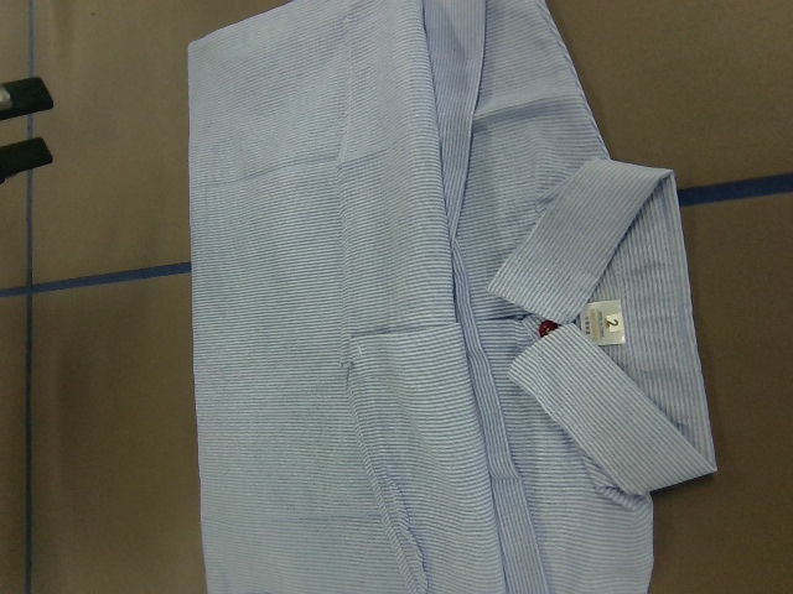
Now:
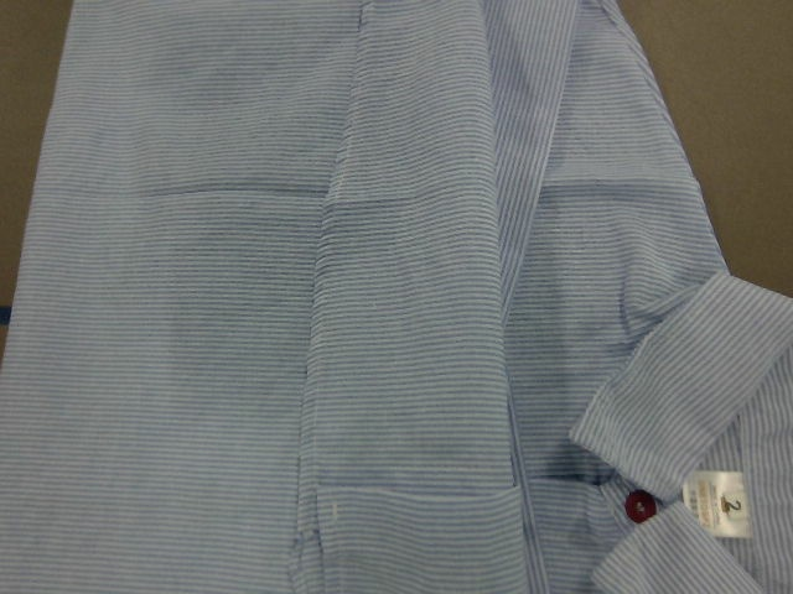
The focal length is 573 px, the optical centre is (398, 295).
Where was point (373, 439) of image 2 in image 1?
[380, 308]
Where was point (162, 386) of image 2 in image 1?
[271, 294]
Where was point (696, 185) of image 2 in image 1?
[581, 94]
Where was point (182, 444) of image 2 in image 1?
[285, 326]
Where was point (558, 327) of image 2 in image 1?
[490, 218]
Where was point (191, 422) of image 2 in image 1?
[287, 313]
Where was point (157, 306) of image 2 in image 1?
[261, 247]
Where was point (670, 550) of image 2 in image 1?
[562, 354]
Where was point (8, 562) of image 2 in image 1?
[213, 402]
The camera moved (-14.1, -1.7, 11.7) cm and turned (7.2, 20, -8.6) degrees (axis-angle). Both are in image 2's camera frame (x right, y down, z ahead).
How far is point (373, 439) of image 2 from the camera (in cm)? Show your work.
Same point in image 1: (380, 308)
Lens distortion: small
With the camera's turn undone = (380, 308) rotated by (-7.2, -20, 8.6) degrees = (160, 366)
Disparity in x = 160 - 373 = -213 px
Pixels from centre = 160 - 398 = -238 px
Depth = (focal length × move right - pixels from centre × move ahead) / disparity = (573 × (-14.1) - (-238) × 11.7) / (-213) = (-8079.3 - (-2784.6)) / (-213) = -5294.7 / (-213) = 24.9 cm
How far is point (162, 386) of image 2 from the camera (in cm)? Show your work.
Same point in image 1: (271, 294)
Lens distortion: small
With the camera's turn undone = (271, 294) rotated by (-7.2, -20, 8.6) degrees = (28, 333)
Disparity in x = 28 - 162 = -134 px
Pixels from centre = 28 - 398 = -370 px
Depth = (focal length × move right - pixels from centre × move ahead) / disparity = (573 × (-14.1) - (-370) × 11.7) / (-134) = (-8079.3 - (-4329)) / (-134) = -3750.3 / (-134) = 28.0 cm
